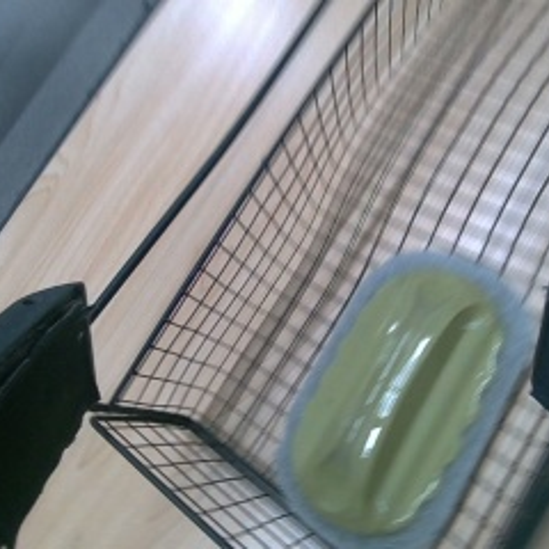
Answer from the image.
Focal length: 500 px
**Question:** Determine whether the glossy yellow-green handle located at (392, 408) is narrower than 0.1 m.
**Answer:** yes

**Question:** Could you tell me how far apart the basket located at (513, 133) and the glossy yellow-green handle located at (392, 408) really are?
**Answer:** 0.162 m

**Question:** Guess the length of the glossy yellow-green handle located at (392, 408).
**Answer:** 0.116 m

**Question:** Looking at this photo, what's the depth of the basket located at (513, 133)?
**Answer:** 0.257 m

